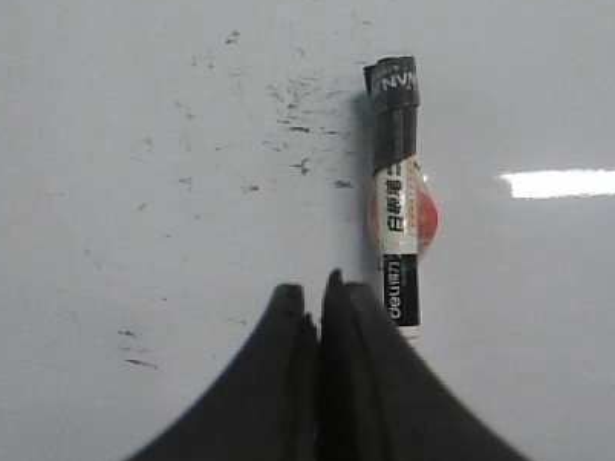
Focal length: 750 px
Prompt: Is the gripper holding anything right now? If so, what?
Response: no, nothing held

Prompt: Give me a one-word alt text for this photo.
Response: Marker

Prompt: Work out how far the marker pen near 398,193 is from the camera's viewpoint. Measure in cm.
Response: around 29.9 cm

Prompt: Could you estimate how far the point at 595,415 is from the camera, in cm?
Response: around 32.4 cm

Prompt: Does the point at 113,449 lie farther from the camera than the point at 285,403?
Response: yes

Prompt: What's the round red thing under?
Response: the black and white marker

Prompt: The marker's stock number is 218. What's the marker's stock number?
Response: 218

